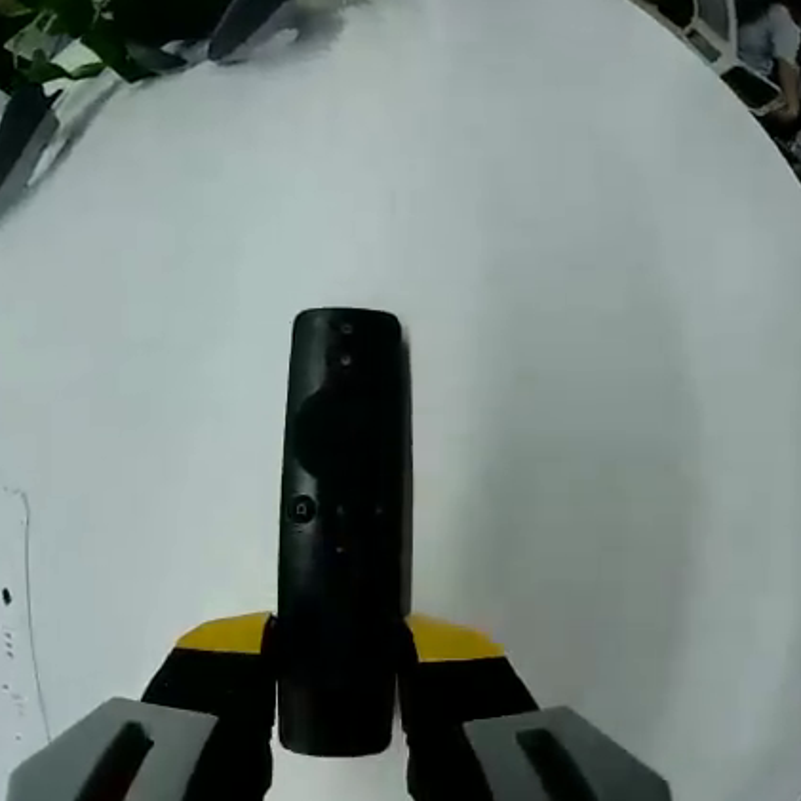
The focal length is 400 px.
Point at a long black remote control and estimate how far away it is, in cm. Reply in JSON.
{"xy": [349, 427], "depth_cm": 12.0}
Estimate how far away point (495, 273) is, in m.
0.146
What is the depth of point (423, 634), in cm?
9.2
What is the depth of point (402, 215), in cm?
15.9
